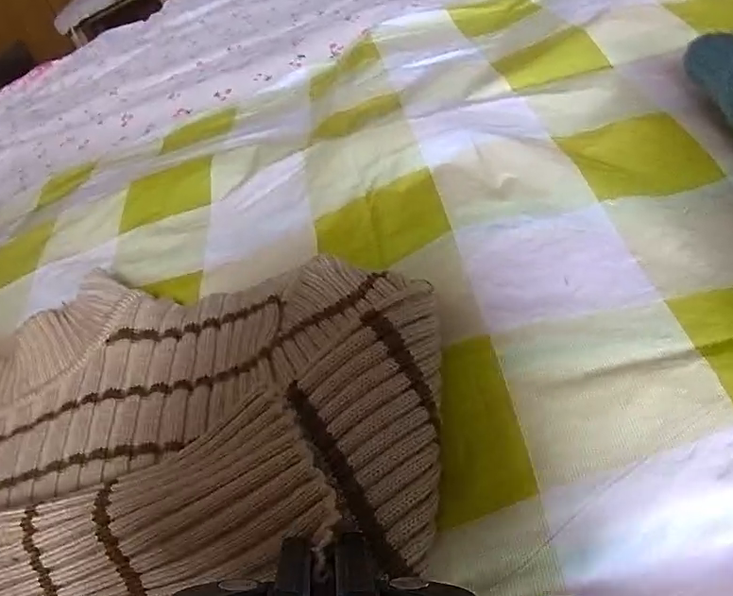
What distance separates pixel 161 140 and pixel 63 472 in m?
0.33

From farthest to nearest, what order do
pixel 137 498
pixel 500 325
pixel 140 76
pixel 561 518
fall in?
pixel 140 76
pixel 500 325
pixel 137 498
pixel 561 518

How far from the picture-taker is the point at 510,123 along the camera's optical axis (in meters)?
0.31

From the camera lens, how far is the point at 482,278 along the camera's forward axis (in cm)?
23.2

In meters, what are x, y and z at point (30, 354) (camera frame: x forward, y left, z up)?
(0.285, 0.147, -0.022)

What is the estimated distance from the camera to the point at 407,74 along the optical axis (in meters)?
0.41

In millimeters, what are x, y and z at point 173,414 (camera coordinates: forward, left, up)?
(233, 66, -39)

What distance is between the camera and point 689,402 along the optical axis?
0.17 m

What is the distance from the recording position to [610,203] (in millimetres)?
252

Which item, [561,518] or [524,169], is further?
[524,169]

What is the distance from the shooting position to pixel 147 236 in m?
0.36

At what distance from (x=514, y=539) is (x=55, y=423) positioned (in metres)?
0.18

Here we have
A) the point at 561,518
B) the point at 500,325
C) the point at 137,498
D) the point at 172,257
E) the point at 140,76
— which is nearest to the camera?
the point at 561,518

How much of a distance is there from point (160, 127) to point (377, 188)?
293 mm

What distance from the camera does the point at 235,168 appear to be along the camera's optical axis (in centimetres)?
38.3

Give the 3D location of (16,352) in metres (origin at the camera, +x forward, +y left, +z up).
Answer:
(0.293, 0.159, -0.022)

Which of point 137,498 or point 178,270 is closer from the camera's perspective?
point 137,498

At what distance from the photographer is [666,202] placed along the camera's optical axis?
24.7 cm

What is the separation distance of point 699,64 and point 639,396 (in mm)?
173

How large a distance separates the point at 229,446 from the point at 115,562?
0.151 feet

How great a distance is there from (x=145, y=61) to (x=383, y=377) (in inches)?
27.94

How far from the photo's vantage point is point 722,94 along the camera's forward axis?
0.812ft
